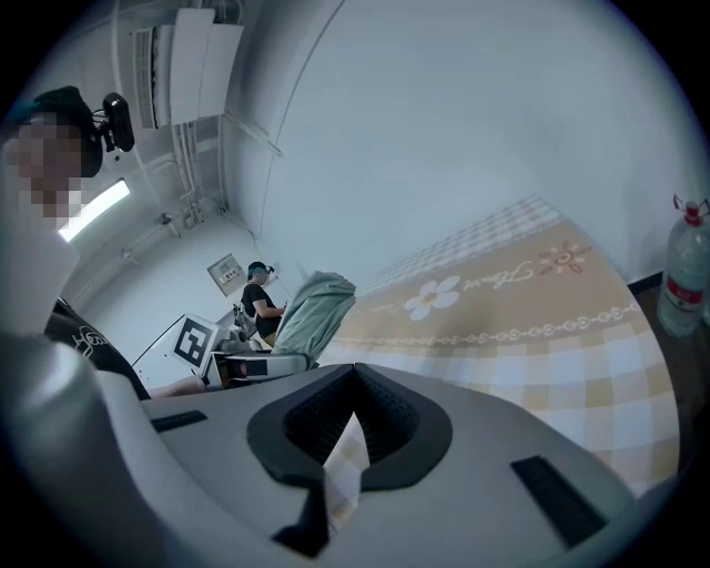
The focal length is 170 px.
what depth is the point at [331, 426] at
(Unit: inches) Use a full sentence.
In this image, the depth of the point at [331, 426] is roughly 3.1 inches.

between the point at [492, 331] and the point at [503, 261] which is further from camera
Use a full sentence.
Comparing the point at [503, 261] and the point at [492, 331], the more distant object is the point at [503, 261].

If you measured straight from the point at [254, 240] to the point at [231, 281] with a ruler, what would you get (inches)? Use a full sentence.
The 3D distance between the point at [254, 240] and the point at [231, 281] comes to 27.8 inches.

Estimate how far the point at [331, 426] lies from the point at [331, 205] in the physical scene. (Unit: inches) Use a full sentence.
From the point at [331, 205] to the point at [331, 426] it is 49.0 inches.

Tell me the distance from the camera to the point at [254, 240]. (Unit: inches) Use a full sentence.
The point at [254, 240] appears at a camera distance of 90.3 inches.

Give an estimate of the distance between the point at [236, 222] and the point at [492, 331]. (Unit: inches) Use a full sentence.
The 3D distance between the point at [236, 222] and the point at [492, 331] comes to 117.3 inches.

